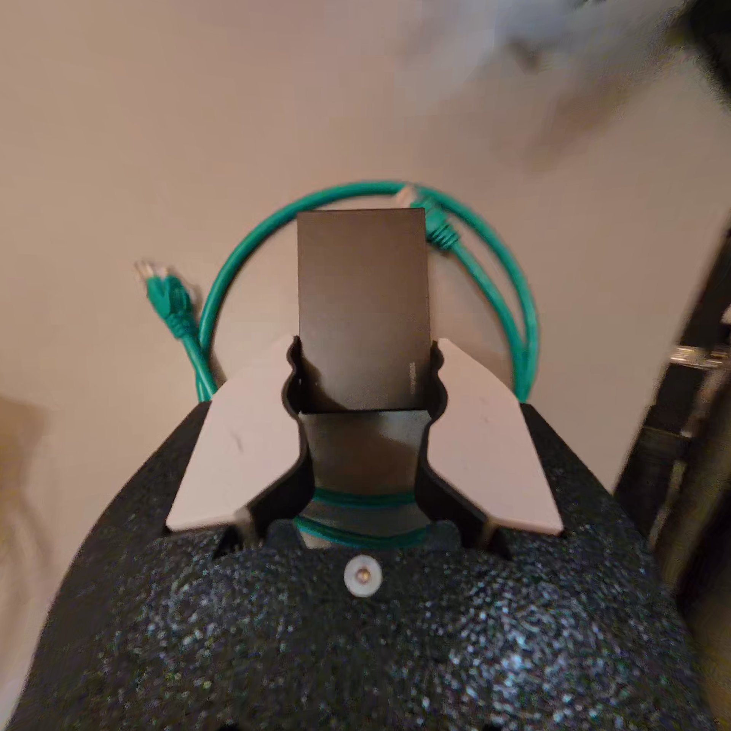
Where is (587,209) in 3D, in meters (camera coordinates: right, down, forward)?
(0.124, -0.087, 0.171)

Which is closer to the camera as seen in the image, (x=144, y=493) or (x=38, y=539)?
(x=144, y=493)

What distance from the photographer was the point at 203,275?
0.16 meters

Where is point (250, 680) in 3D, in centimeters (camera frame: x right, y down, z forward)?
(-1.5, 4.0, 3.9)

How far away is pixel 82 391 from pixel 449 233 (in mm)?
197

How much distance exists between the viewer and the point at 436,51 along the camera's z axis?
169 mm

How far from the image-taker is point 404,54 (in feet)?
0.55

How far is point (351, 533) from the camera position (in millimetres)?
149

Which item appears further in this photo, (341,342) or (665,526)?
(665,526)

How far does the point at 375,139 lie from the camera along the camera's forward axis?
6.52 inches

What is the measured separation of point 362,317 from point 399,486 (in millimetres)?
91

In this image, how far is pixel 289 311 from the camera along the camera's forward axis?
160 mm

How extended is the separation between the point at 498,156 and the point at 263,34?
0.14m

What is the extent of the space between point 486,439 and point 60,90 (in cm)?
25.7

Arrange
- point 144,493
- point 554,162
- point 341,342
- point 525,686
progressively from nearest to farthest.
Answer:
point 525,686 < point 144,493 < point 341,342 < point 554,162

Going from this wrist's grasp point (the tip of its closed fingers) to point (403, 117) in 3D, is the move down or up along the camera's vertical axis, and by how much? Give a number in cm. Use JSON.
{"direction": "up", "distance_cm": 12.5}

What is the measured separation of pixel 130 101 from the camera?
0.16 m

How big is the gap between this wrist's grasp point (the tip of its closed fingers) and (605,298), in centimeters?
13.9

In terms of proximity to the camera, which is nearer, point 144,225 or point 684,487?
point 144,225

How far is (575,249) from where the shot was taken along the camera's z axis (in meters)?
0.17

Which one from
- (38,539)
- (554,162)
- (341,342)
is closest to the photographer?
(341,342)

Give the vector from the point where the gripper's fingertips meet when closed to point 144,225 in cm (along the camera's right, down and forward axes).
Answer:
(-11.3, -6.1, 1.4)

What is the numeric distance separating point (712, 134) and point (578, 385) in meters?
0.17

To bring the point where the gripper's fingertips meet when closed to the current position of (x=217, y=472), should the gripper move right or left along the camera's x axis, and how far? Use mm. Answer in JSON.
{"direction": "left", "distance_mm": 33}

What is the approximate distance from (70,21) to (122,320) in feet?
0.52

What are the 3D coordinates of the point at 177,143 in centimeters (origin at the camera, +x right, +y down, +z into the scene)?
(-9.8, -11.5, 15.9)

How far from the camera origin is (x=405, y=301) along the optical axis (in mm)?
126
